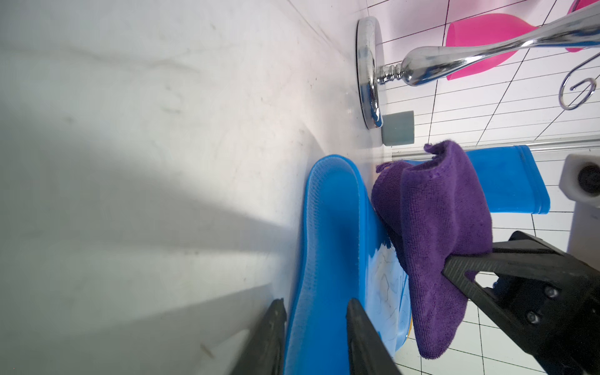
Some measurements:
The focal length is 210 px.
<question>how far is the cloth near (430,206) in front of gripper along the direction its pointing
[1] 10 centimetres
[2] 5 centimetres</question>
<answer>2</answer>
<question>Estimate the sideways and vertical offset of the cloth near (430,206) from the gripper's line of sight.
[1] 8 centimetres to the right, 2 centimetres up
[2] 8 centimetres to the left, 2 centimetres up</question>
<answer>1</answer>
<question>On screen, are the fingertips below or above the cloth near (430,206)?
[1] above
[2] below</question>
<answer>2</answer>
